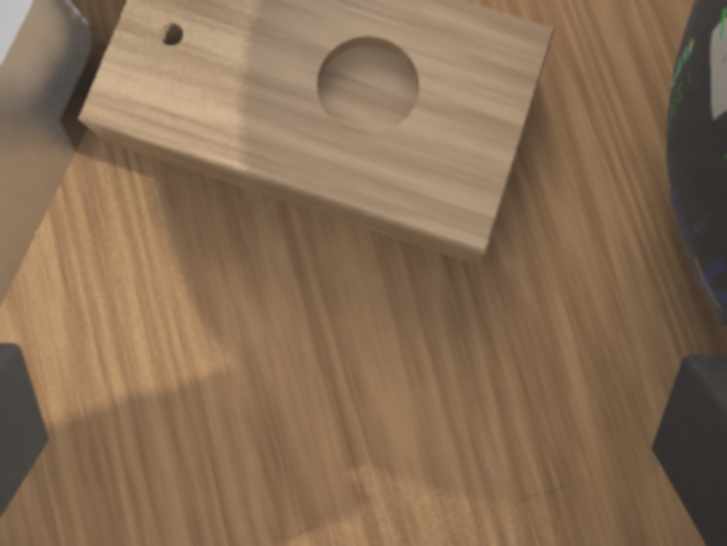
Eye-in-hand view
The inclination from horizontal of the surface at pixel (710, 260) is 76 degrees.
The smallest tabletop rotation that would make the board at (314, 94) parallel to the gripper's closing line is 17 degrees.
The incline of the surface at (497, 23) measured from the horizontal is 0 degrees.
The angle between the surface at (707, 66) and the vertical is 7 degrees.
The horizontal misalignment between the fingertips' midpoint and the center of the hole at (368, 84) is 6.4 cm.
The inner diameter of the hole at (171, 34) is 0.5 cm.
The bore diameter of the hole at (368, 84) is 2.2 cm.
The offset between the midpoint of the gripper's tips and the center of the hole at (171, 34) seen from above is 8.4 cm.
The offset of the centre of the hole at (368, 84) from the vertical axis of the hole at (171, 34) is 4.3 cm.
